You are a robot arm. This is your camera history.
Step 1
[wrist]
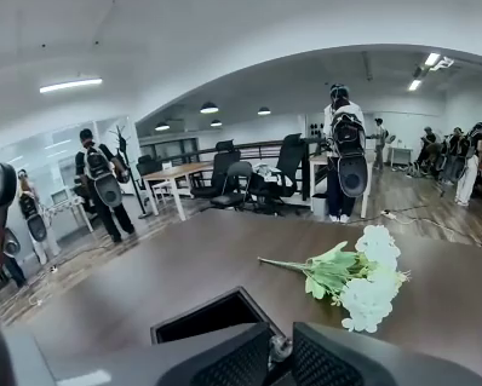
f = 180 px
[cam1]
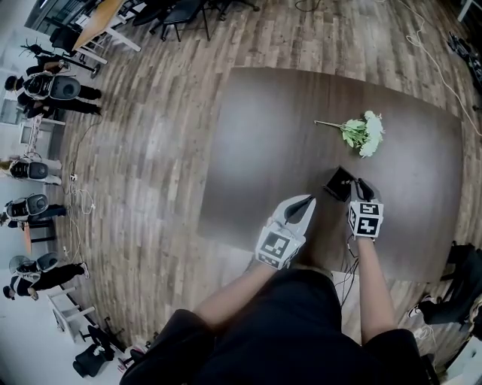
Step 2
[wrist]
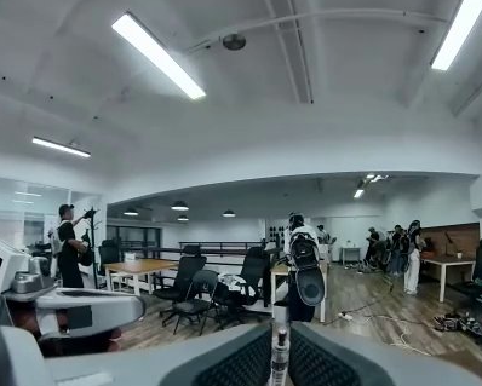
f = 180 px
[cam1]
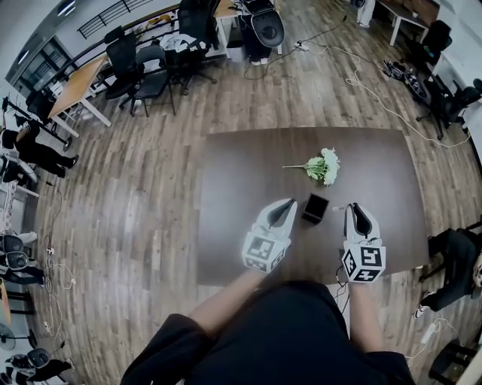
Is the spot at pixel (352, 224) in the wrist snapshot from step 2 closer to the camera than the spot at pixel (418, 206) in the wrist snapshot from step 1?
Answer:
No.
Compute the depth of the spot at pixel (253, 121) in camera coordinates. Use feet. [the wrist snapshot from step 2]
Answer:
10.6 feet.
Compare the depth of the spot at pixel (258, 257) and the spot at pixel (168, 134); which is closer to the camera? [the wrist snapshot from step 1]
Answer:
The spot at pixel (258, 257).
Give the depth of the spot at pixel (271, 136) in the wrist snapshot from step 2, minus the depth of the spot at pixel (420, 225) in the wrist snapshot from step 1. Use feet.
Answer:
4.8 feet.
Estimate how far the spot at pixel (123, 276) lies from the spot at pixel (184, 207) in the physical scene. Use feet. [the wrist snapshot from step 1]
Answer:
11.1 feet.
